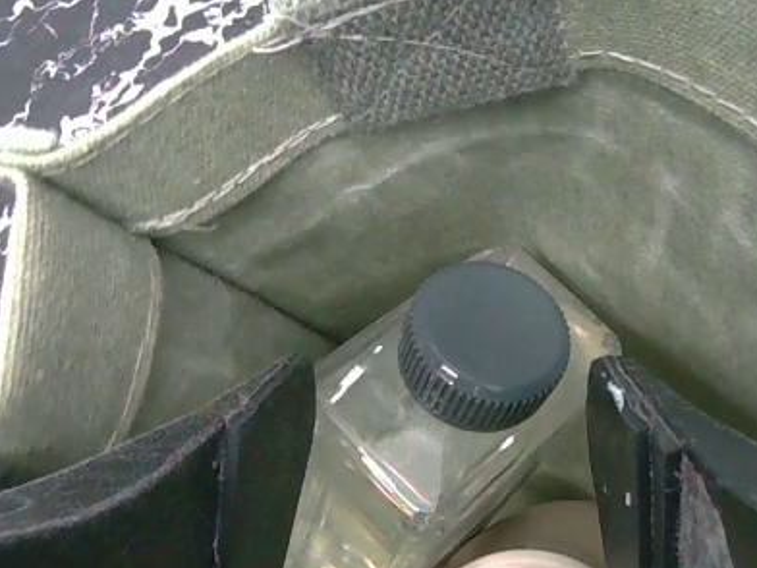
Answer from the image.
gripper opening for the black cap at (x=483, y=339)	3.4 centimetres
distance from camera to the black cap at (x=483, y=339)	15.6 centimetres
